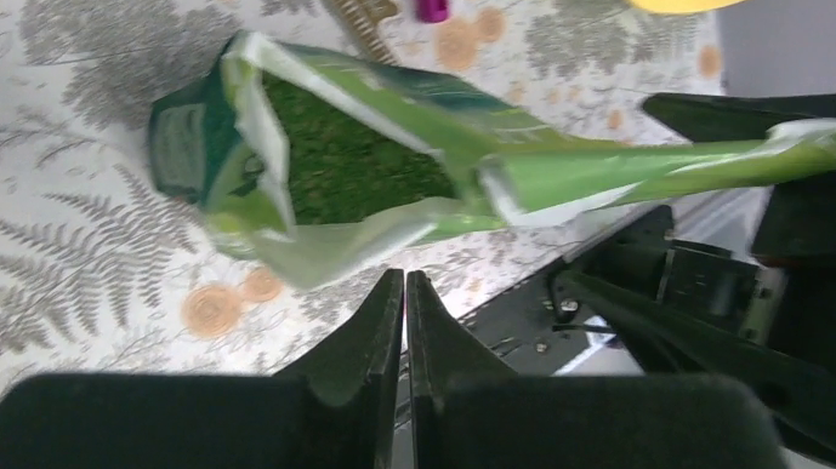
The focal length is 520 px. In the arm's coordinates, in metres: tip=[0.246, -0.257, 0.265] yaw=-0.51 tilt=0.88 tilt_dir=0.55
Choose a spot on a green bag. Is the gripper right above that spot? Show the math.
Green bag: at (507, 175)
Going straight down, the gripper lands at: (223, 191)
Offset right in the image ≈ 0.011 m
Offset up in the image ≈ 0.030 m
Image right, in the arm's axes = (cos(yaw), sin(yaw)) = (cos(-0.51), sin(-0.51)) = (0.873, -0.488)
Image up, in the arm's axes = (-sin(yaw), cos(yaw)) = (0.488, 0.873)
Move = offset right × image right + offset up × image up = 0.011 × (0.873, -0.488) + 0.030 × (0.488, 0.873) = (0.024, 0.021) m
Goal = tip + move = (0.246, -0.257) + (0.024, 0.021) = (0.270, -0.236) m
Distance to move = √(0.024² + 0.021²) = 0.032 m
Lined up (within 0.02 m)? 0.032 ≥ 0.02, so no
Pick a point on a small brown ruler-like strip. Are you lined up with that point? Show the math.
Small brown ruler-like strip: at (362, 1)
Going straight down, the gripper lands at: (223, 191)
Offset right in the image ≈ 0.103 m
Offset up in the image ≈ 0.139 m
Image right, in the arm's axes = (cos(yaw), sin(yaw)) = (cos(-0.51), sin(-0.51)) = (0.873, -0.488)
Image up, in the arm's axes = (-sin(yaw), cos(yaw)) = (0.488, 0.873)
Move = offset right × image right + offset up × image up = 0.103 × (0.873, -0.488) + 0.139 × (0.488, 0.873) = (0.158, 0.071) m
Goal = tip + move = (0.246, -0.257) + (0.158, 0.071) = (0.404, -0.186) m
Distance to move = √(0.158² + 0.071²) = 0.173 m
Lined up (within 0.02 m)? 0.173 ≥ 0.02, so no
